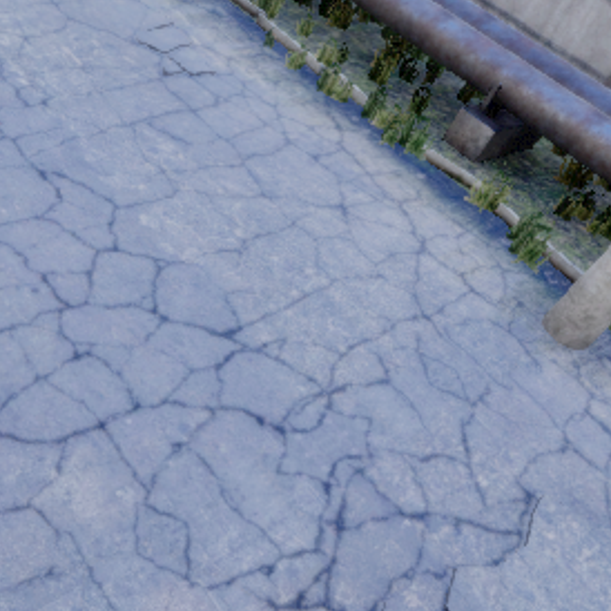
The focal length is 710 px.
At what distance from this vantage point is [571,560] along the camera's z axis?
550 centimetres

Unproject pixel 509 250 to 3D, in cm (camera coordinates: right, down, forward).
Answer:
(221, -63, 852)

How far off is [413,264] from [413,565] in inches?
134

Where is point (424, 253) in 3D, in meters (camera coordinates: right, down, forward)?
(1.19, -0.56, 7.84)

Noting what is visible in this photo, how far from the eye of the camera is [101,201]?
6341mm

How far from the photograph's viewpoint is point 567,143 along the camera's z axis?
29.7 ft

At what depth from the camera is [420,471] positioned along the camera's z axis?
562 centimetres

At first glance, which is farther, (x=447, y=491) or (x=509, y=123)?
(x=509, y=123)

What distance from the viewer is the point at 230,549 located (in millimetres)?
4487

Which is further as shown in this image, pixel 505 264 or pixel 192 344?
pixel 505 264

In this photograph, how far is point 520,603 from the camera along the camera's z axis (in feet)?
16.7

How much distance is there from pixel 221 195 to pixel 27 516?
398 cm

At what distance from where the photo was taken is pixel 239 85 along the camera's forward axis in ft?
29.5

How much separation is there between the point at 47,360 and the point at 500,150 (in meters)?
7.29

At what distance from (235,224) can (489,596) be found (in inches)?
149

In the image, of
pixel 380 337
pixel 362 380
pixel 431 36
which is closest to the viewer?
pixel 362 380

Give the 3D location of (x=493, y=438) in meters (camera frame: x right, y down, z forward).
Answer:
(1.48, 1.08, 6.21)

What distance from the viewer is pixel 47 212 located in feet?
19.5

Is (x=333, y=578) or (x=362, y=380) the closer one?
(x=333, y=578)

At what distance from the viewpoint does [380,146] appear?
9249 millimetres

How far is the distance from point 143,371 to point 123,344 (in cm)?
28

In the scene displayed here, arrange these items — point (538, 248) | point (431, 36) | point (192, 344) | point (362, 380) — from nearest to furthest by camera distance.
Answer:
1. point (192, 344)
2. point (362, 380)
3. point (538, 248)
4. point (431, 36)

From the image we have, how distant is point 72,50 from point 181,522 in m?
6.04
